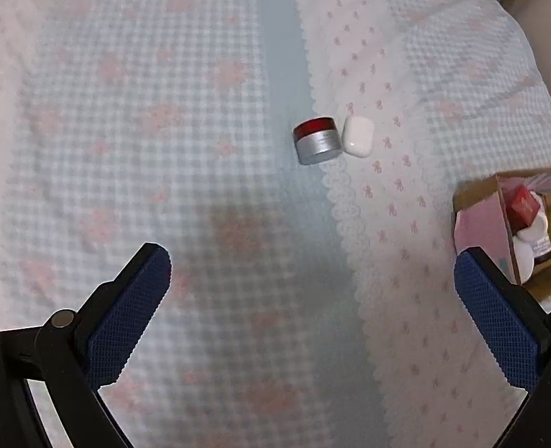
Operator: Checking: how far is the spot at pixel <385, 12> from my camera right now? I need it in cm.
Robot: 49 cm
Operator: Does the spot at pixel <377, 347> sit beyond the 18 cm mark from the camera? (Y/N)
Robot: Y
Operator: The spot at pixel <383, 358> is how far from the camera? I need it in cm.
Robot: 37 cm
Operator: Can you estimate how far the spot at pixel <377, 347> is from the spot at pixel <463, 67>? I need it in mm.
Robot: 496 mm
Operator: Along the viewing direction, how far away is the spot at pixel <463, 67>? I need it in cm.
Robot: 50 cm
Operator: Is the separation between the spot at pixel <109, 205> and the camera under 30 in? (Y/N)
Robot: Y
